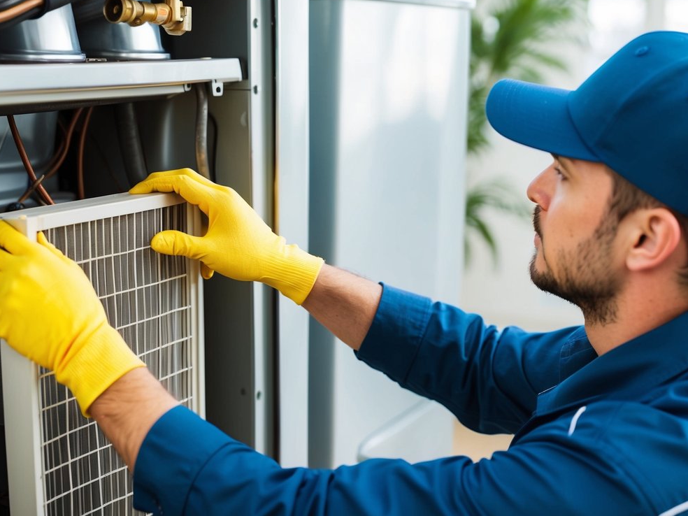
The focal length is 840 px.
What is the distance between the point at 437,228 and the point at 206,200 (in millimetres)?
774

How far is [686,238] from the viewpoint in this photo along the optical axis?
1040 millimetres

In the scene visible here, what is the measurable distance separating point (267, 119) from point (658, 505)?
0.79 meters

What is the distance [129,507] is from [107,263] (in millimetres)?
371

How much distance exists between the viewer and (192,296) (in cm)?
122

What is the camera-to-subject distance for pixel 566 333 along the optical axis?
1.39m

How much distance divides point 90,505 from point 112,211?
1.34 ft

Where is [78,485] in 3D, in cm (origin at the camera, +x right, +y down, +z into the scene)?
(-35, 30, 112)

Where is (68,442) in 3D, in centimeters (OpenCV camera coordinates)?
(-36, 24, 110)

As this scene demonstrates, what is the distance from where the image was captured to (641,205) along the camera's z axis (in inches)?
41.0

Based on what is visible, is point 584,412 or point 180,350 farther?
point 180,350

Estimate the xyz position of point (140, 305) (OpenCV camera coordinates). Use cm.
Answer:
(-28, 6, 116)

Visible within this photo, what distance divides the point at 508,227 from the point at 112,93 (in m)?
3.10

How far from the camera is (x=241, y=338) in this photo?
1.39m

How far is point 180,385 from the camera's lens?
1257 millimetres

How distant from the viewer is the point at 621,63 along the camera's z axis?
42.2 inches

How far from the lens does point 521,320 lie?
4102mm

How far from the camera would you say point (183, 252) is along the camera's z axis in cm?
118

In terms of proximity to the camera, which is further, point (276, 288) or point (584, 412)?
point (276, 288)

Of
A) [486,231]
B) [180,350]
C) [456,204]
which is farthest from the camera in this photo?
[486,231]

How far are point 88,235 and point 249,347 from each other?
40 cm

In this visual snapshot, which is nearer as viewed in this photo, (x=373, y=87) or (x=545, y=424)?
(x=545, y=424)

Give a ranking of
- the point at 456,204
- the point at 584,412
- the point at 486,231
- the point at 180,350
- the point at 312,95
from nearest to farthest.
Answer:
the point at 584,412 → the point at 180,350 → the point at 312,95 → the point at 456,204 → the point at 486,231
